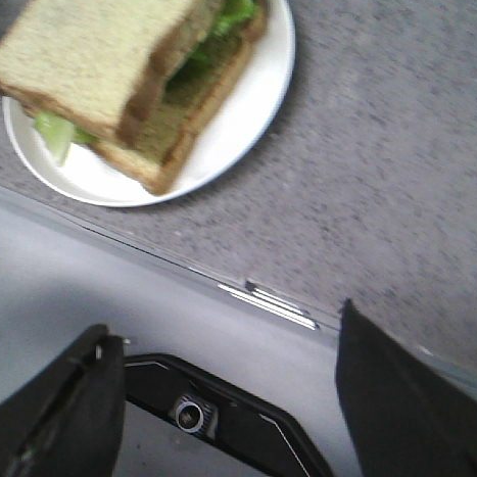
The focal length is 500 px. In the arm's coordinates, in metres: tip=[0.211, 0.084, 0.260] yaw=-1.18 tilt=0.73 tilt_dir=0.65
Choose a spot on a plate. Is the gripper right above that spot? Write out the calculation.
Plate: at (85, 180)
Where the gripper would land: (296, 378)
Gap right in the picture: about -0.121 m
Gap up in the picture: about 0.119 m
Picture right, in the arm's axes = (cos(yaw), sin(yaw)) = (cos(-1.18), sin(-1.18)) = (0.381, -0.925)
Picture up, in the arm's axes = (-sin(yaw), cos(yaw)) = (0.925, 0.381)
Move = gap right * picture right + gap up * picture up = -0.121 * (0.381, -0.925) + 0.119 * (0.925, 0.381) = (0.064, 0.157) m
Goal = tip + move = (0.211, 0.084) + (0.064, 0.157) = (0.275, 0.241) m
Distance to move = sqrt(0.064^2 + 0.157^2) = 0.170 m
Lined up (within 0.02 m)? 0.170 >= 0.02, so no
